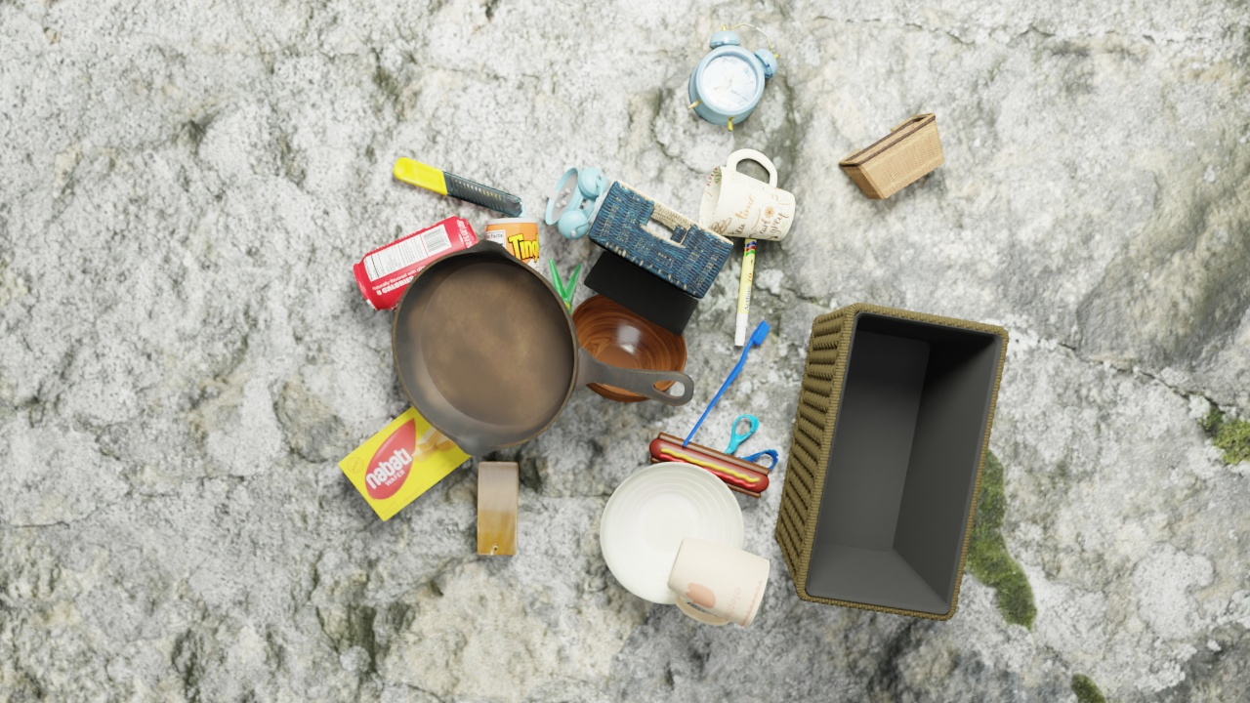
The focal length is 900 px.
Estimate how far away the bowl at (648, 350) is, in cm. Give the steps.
Edge pixels: (572, 314), (682, 370)
Actual size ≈ 14.9 cm
Apparent size = √((682 − 572)² + (370 − 314)²) = 123 px
Distance from the camera = focal length × actual size / apparent size = 900 × 14.9 / 123 = 109.0 cm
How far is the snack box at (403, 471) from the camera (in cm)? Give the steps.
Edge pixels: (362, 496), (443, 434)
Actual size ≈ 12.5 cm
Apparent size = √((443 − 362)² + (496 − 434)²) = 102 px
Distance from the camera = focal length × actual size / apparent size = 900 × 12.5 / 102 = 110.3 cm
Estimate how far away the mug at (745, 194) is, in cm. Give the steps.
Edge pixels: (700, 202), (795, 202)
Actual size ≈ 11.5 cm
Apparent size = 795 − 700 = 95 px
Distance from the camera = focal length × actual size / apparent size = 900 × 11.5 / 95 = 108.9 cm
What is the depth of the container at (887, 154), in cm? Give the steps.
Edge pixels: (844, 171), (935, 116)
Actual size ≈ 13.0 cm
Apparent size = √((935 − 844)² + (171 − 116)²) = 106 px
Distance from the camera = focal length × actual size / apparent size = 900 × 13.0 / 106 = 110.4 cm
